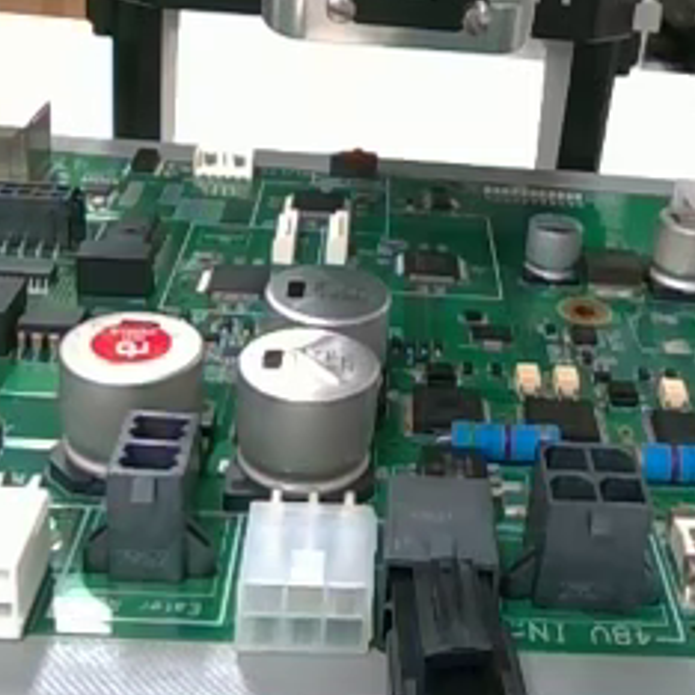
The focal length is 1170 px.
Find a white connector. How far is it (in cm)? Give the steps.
Position in the image: (313, 577)
Endpoints: (302, 650), (308, 499)
Size in pixels = sqrt((308 - 302)^2 + (650 - 499)^2) = 151 px
Physical size: about 1.8 cm
Distance = focal length * physical size / size in pixels = 1170 * 1.8 / 151 = 13.9 cm
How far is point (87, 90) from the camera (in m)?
0.691
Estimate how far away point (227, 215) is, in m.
0.231
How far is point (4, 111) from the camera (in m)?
0.233
